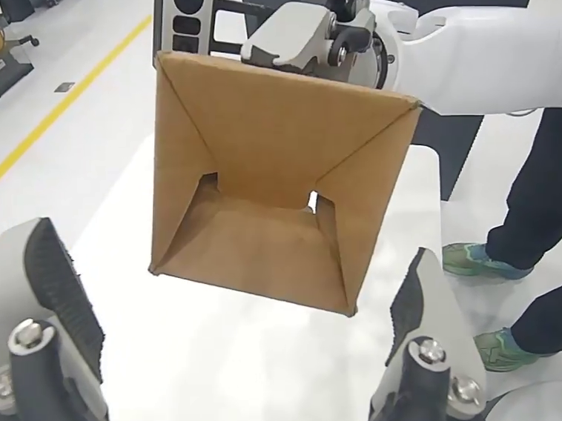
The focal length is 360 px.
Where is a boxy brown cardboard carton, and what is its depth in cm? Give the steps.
Position in the image: (247, 141)
Edge pixels: (155, 158), (385, 207)
Span in the image = √((385 - 155)² + (207 - 158)²) = 235 px
Real span ≈ 7.9 cm
Distance from the camera = focal length × real span / span in the image = 360 × 7.9 / 235 = 12.1 cm
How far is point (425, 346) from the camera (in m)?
0.08
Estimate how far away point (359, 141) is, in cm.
11.3
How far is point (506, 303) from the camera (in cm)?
109.8
